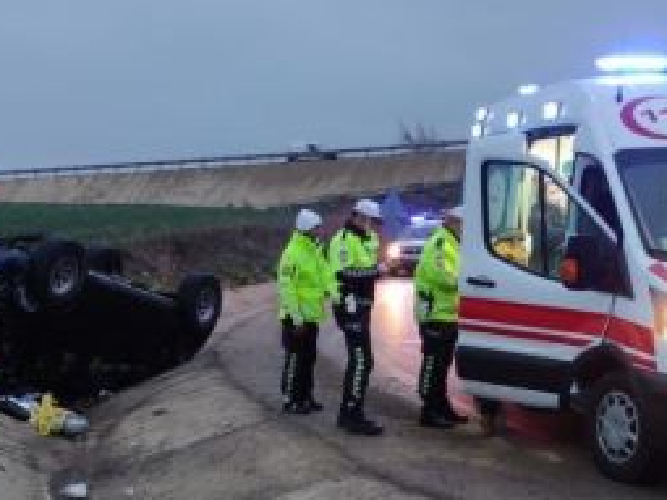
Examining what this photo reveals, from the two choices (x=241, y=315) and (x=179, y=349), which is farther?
(x=241, y=315)

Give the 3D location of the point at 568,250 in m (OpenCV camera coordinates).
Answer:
(1.49, 0.00, 8.73)

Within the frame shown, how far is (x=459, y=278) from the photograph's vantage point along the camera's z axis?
1055cm

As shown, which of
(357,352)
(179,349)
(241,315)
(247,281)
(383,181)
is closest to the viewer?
(357,352)

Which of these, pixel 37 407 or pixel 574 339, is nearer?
pixel 574 339

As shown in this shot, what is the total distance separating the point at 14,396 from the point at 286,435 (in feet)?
10.4

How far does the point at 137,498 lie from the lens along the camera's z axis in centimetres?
994

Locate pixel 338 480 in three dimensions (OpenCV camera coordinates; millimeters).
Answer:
(33, 1502, 8959)

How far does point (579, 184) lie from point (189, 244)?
19.9 m

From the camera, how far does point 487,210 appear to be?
10.4 meters

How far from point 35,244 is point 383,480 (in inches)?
223

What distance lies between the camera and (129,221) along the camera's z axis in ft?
139

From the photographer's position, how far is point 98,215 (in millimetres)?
47721

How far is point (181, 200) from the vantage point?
227 ft

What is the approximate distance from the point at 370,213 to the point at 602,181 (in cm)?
263

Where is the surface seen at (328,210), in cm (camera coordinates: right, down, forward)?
(-19, -140, 4923)

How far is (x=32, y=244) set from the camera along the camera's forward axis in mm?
13487

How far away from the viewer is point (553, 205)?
30.9 feet

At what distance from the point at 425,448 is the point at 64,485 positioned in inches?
110

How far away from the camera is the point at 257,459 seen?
32.8 feet

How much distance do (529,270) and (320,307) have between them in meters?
2.26

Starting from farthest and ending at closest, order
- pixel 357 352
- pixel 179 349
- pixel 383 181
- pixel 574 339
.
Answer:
pixel 383 181, pixel 179 349, pixel 357 352, pixel 574 339
